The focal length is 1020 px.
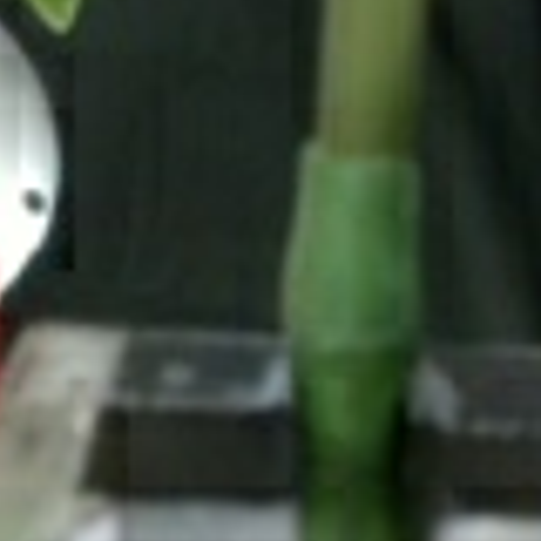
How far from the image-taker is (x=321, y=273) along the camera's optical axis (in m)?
0.068

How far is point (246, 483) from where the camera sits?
0.200 ft

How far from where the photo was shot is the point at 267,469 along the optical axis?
0.061m

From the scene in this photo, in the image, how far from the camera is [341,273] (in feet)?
0.221

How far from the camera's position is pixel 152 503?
61 millimetres

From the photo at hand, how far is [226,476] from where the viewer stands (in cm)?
6.1

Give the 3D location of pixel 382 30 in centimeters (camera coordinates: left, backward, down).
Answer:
(-0.7, -6.5, -1.5)

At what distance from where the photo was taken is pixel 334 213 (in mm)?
67

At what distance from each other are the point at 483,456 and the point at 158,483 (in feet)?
0.063

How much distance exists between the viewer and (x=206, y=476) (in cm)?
6.1

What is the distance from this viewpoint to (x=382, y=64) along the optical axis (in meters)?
0.066

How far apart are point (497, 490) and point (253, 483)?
0.014 m

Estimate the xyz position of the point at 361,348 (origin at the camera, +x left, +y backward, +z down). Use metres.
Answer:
(-0.006, -0.068, 0.005)

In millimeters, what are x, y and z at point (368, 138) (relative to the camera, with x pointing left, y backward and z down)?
(-6, -66, -9)
